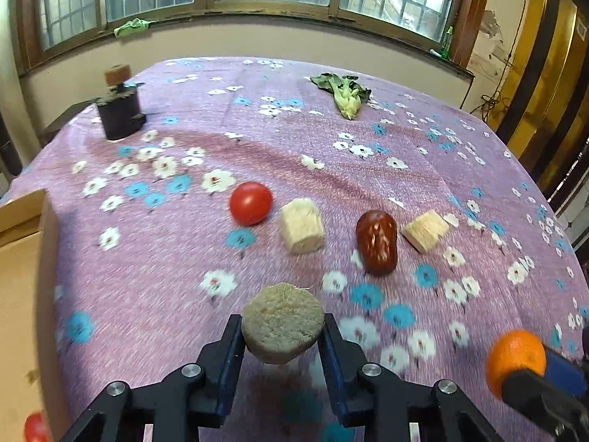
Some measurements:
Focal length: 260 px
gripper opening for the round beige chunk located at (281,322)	0.04 meters.
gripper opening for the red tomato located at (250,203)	0.03 meters.
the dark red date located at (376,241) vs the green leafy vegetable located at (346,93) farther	The green leafy vegetable.
